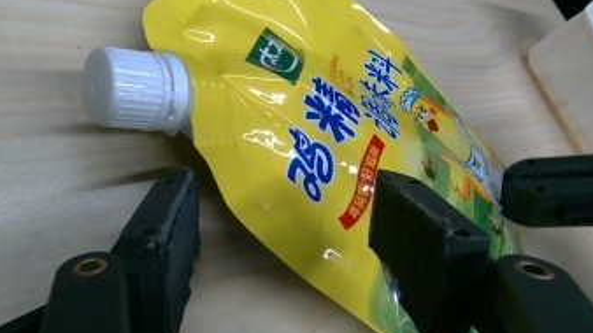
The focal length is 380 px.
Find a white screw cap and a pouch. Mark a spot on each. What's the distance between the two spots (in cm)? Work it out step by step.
White screw cap: pixel (135, 88), depth ~ 9.9 cm
Pouch: pixel (302, 123), depth ~ 11.3 cm
Offset in the image plane ~ 4.6 cm
Depth offset = 11.3 - 9.9 = 1.4 cm
Straight-line distance = sqrt(offset in the image plane**2 + depth offset**2) = sqrt(4.6**2 + 1.4**2) = 4.8 cm
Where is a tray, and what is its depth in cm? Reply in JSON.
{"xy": [583, 70], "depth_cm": 29.5}
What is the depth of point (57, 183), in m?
0.10
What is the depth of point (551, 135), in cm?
29.1
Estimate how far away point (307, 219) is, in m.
0.10
